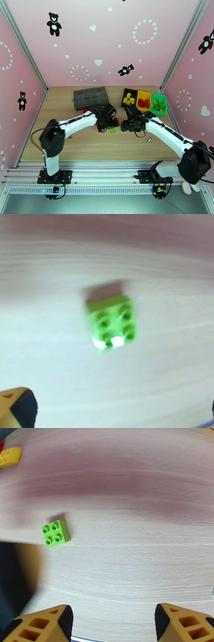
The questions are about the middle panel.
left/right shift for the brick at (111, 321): Left by 9 mm
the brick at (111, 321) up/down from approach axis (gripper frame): Up by 6 mm
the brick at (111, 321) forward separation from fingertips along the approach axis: 61 mm
